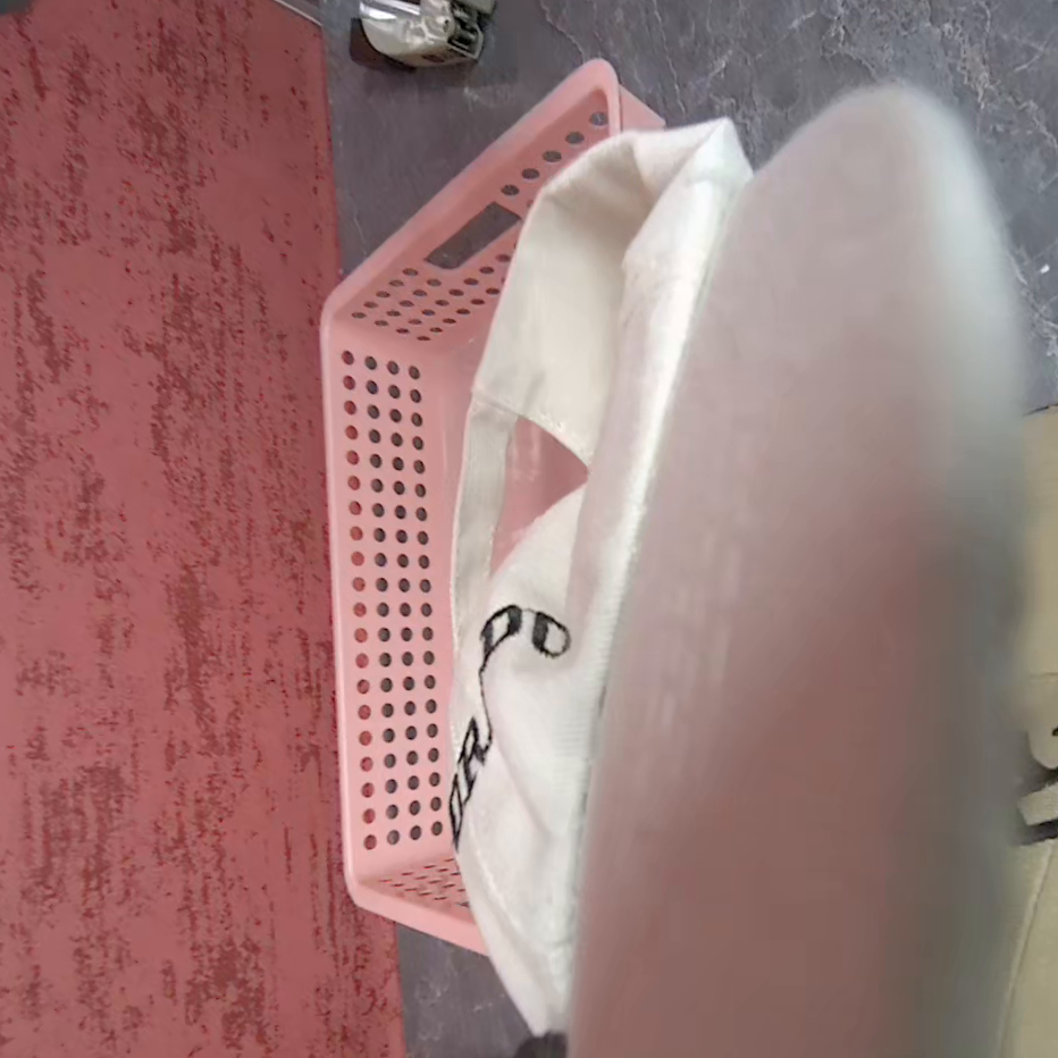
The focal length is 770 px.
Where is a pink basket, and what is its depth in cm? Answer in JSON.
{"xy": [410, 307], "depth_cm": 45.9}
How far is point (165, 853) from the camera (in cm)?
51.1
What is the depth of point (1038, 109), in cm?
25.9
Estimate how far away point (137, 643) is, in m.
0.52
